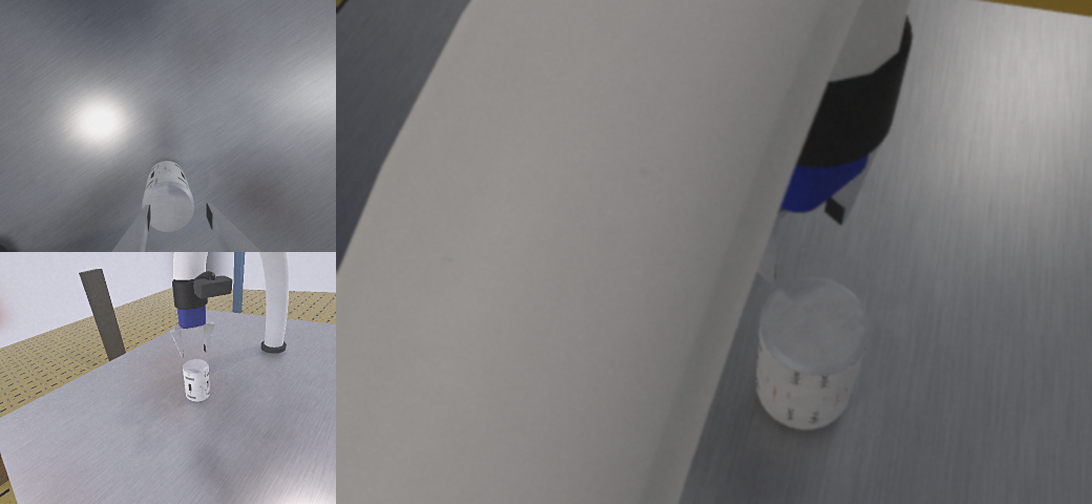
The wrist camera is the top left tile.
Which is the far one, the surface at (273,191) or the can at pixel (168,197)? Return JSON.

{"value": "surface at (273,191)"}

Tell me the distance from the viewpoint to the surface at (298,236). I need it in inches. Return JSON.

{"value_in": 13.6}

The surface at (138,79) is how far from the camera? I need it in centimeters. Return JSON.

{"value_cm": 31.5}

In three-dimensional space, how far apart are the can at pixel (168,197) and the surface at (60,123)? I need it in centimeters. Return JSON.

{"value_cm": 25.6}

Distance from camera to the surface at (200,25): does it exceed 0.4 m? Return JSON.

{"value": false}

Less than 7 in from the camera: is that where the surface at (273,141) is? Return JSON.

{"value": false}

